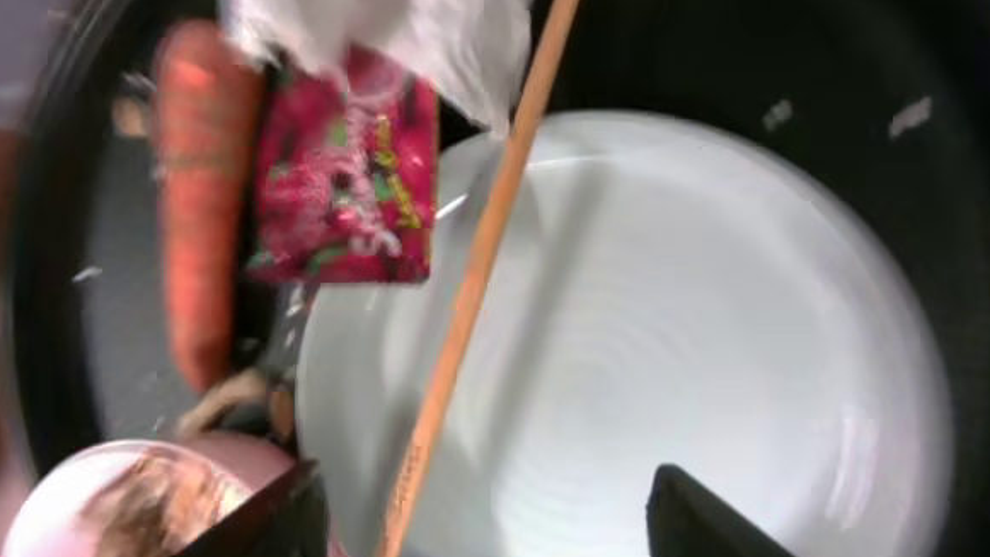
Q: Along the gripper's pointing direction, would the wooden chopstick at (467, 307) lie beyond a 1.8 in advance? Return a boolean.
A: True
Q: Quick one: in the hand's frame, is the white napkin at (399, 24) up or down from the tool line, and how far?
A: 74 mm up.
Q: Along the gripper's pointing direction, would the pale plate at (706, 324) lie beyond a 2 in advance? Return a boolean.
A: True
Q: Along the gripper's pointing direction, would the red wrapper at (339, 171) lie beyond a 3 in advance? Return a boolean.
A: True
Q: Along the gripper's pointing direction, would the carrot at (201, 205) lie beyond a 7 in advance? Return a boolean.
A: False
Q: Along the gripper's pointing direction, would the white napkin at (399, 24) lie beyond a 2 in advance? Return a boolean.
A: True
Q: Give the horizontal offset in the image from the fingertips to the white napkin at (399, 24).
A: 23 mm to the left.
